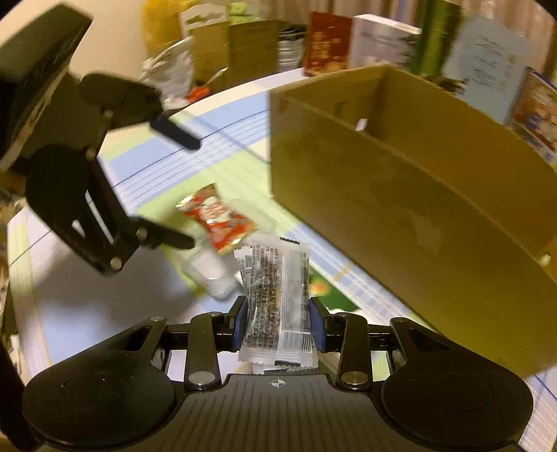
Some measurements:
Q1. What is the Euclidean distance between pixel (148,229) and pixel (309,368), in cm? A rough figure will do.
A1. Just about 13 centimeters.

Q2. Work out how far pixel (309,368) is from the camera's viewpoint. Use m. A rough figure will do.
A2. 0.11 meters from the camera.

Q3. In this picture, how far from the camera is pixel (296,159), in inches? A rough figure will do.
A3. About 8 inches from the camera.

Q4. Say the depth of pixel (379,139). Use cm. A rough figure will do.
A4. That's 36 centimeters.

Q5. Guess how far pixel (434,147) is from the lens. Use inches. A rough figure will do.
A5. The camera is 11 inches from pixel (434,147).

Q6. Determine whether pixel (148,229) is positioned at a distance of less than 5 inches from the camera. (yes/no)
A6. No.

